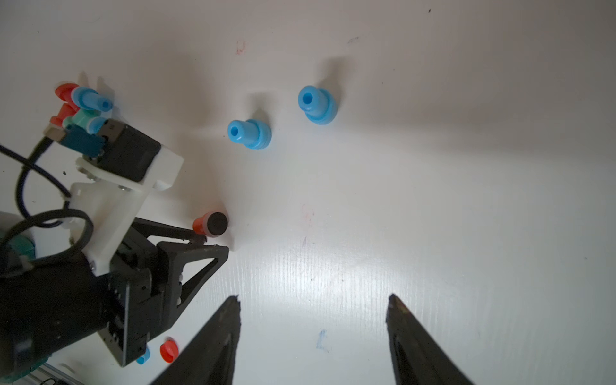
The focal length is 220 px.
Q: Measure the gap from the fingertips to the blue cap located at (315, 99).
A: ~12.5 centimeters
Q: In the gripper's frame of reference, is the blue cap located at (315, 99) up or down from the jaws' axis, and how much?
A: 7.2 centimeters up
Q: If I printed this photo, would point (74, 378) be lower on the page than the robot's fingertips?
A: yes
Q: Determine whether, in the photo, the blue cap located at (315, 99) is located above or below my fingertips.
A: above
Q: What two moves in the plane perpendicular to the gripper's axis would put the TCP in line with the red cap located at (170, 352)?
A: 19.9 centimeters left, then 23.3 centimeters down
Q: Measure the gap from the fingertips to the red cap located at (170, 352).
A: ~32.5 centimeters
